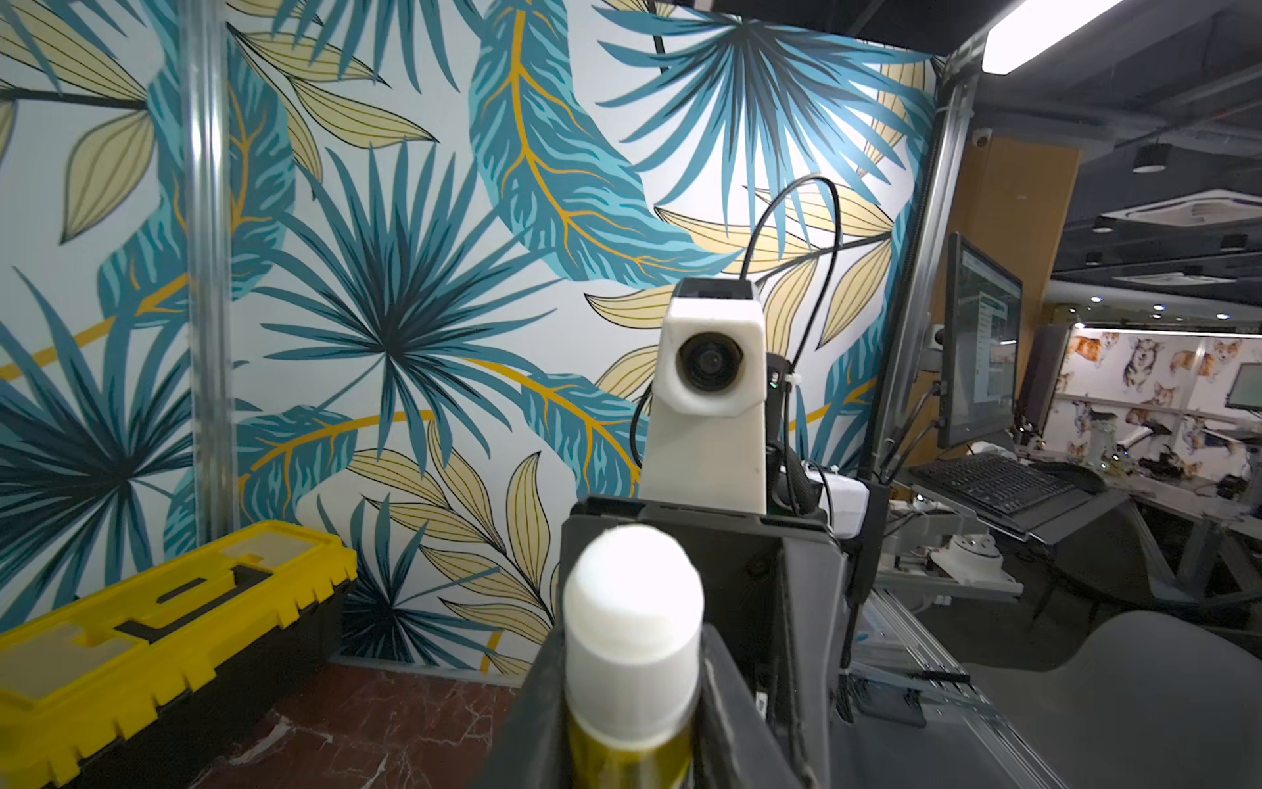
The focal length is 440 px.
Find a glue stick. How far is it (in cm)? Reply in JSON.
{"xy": [633, 603], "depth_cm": 6.6}
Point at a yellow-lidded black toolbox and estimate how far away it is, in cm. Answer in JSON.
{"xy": [151, 669], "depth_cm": 43.4}
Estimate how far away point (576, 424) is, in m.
0.689
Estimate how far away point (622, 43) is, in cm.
60.1
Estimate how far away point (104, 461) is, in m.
0.551
